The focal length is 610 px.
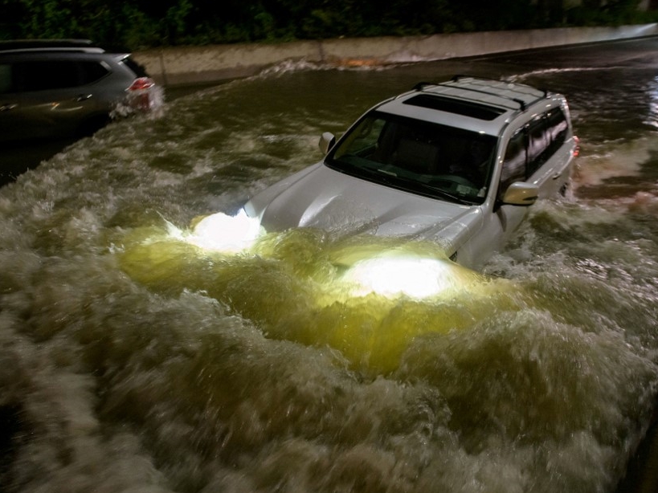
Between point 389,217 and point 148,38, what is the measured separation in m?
12.3

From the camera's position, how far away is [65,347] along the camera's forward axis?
14.5 ft

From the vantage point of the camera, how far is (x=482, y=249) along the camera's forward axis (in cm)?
489

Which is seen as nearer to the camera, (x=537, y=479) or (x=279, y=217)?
(x=537, y=479)

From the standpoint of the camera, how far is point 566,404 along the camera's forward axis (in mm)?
4037

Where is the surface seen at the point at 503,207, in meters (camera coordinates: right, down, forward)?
(1.51, -0.34, 5.17)

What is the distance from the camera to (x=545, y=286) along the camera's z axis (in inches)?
214

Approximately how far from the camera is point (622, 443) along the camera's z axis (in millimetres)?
3716

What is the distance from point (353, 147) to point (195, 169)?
3.82 metres

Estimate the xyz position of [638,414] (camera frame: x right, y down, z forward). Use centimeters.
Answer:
(205, 111, 393)

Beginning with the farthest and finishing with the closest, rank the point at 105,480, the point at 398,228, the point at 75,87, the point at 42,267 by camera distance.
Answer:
the point at 75,87 > the point at 42,267 > the point at 398,228 > the point at 105,480

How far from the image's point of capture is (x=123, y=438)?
3.66 m

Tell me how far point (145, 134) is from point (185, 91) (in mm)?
3891

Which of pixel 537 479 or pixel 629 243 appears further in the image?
pixel 629 243

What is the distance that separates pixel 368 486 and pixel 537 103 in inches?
171

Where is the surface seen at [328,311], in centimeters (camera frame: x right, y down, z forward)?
(0, 48, 446)

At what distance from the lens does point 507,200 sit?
16.2 feet

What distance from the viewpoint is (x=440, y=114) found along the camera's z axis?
214 inches

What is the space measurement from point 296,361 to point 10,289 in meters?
2.59

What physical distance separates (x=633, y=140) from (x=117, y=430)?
11098mm

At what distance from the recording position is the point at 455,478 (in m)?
3.43

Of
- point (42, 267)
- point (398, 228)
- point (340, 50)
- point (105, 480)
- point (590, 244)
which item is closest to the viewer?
point (105, 480)

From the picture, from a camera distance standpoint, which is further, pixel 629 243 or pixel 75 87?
pixel 75 87
